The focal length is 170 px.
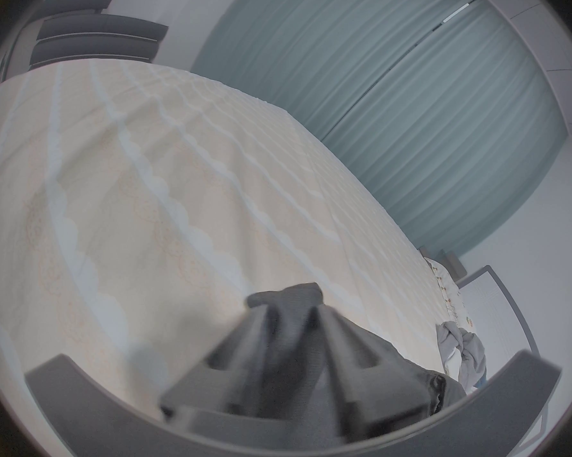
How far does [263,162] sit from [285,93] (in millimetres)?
1281

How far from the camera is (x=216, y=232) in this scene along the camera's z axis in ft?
0.404

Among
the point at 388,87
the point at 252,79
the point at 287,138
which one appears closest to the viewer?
the point at 287,138

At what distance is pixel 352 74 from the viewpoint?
86.3 cm

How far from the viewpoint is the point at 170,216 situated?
0.347 feet

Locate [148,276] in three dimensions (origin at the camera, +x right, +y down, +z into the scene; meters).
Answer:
(-0.078, 0.028, 0.076)

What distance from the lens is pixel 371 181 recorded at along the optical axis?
1.187m

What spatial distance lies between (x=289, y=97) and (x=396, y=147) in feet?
3.010

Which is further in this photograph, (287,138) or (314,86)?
(314,86)

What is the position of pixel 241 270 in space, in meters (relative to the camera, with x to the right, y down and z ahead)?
(-0.032, 0.031, 0.118)

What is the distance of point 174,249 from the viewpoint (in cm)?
9.6

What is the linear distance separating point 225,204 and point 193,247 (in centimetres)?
5.6

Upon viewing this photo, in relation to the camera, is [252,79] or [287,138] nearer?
[287,138]

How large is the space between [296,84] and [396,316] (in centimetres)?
150.3

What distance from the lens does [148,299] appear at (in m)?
0.070

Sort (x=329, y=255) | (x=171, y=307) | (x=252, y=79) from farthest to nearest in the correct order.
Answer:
(x=252, y=79)
(x=329, y=255)
(x=171, y=307)

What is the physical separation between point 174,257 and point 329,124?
4.427 ft

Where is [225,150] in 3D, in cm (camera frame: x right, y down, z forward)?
(-8.0, -10.3, 20.1)

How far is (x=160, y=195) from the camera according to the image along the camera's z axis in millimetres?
108

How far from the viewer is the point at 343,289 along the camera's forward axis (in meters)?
0.176

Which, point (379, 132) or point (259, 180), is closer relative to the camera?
point (259, 180)

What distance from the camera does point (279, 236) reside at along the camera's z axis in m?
0.166

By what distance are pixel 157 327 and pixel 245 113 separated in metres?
0.464
